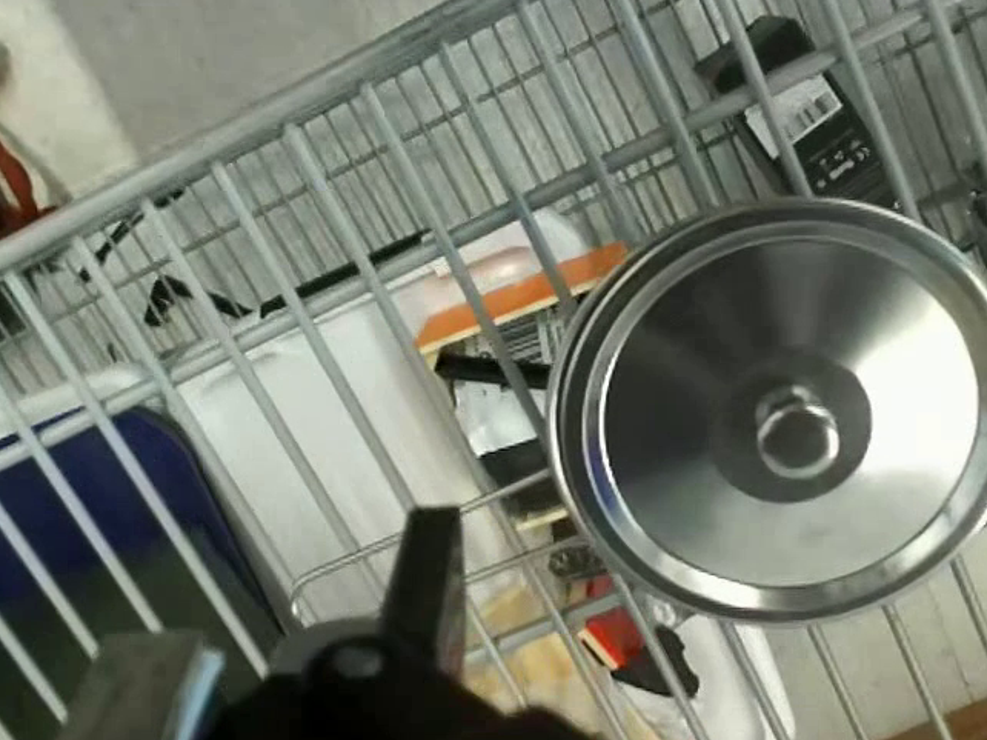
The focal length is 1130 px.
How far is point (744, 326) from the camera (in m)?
0.25
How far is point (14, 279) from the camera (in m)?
0.27
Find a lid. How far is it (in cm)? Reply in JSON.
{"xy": [787, 380], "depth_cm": 25.5}
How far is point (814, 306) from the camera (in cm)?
24.7
